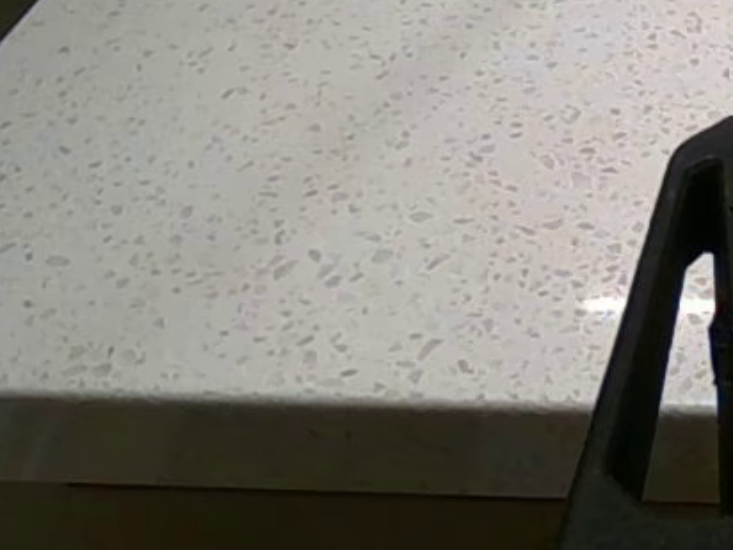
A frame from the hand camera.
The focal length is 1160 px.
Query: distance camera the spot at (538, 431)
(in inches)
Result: about 11.2 inches
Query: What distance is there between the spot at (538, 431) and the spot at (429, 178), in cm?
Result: about 9.6 centimeters
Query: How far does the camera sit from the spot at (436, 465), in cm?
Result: about 30.0 centimeters
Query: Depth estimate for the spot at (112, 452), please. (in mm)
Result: about 327 millimeters
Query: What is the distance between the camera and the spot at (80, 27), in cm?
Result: about 44.9 centimeters
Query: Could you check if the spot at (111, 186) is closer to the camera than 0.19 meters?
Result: no
